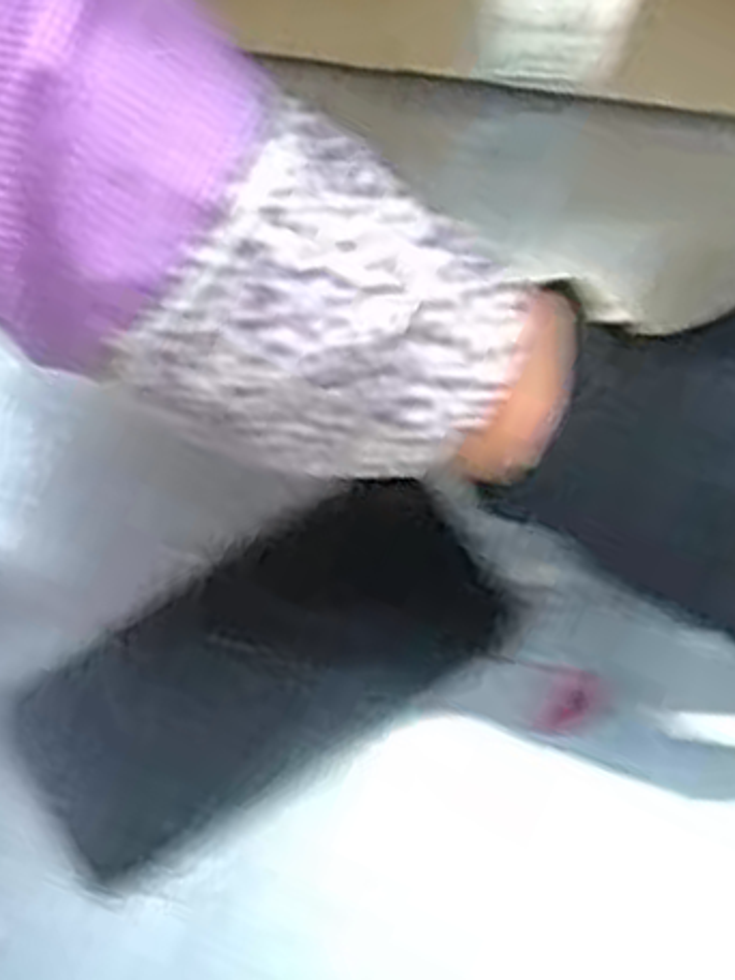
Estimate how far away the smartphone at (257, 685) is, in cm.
53.1
